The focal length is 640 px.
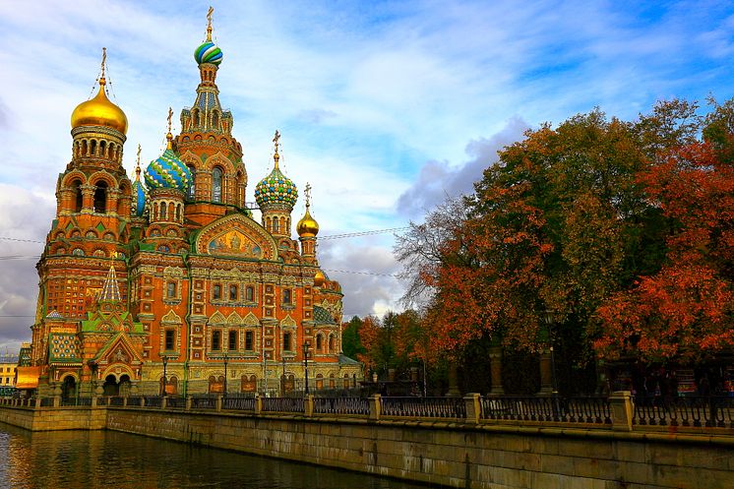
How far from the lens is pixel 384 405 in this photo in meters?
20.6

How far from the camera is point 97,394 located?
42188mm

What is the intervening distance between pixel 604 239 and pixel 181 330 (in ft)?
118

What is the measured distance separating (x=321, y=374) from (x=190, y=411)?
26063mm

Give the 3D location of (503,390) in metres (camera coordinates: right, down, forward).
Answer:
(6.25, 6.68, 29.20)

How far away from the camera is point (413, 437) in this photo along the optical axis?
61.5 ft

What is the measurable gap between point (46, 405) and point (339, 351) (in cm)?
2873

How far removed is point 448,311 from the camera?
2678 centimetres

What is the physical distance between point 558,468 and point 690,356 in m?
6.94

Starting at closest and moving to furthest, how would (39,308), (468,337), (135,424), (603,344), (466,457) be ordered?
(466,457) → (603,344) → (468,337) → (135,424) → (39,308)

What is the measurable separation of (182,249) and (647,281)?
3903 cm

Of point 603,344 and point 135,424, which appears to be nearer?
point 603,344

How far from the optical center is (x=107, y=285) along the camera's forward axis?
4678 cm

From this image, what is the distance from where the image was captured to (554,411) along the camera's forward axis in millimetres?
15656

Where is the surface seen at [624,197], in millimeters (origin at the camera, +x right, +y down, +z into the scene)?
(9599, -1762, 23766)

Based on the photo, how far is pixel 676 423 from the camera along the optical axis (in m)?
13.2

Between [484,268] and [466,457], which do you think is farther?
[484,268]

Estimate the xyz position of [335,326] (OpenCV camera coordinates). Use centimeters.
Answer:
(-294, 750, 5847)

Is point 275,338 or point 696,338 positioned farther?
point 275,338

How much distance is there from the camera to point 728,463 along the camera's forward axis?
12117 mm

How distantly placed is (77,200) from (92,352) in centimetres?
1540

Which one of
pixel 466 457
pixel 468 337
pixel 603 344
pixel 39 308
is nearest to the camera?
pixel 466 457

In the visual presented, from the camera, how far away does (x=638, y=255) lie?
23.5 m
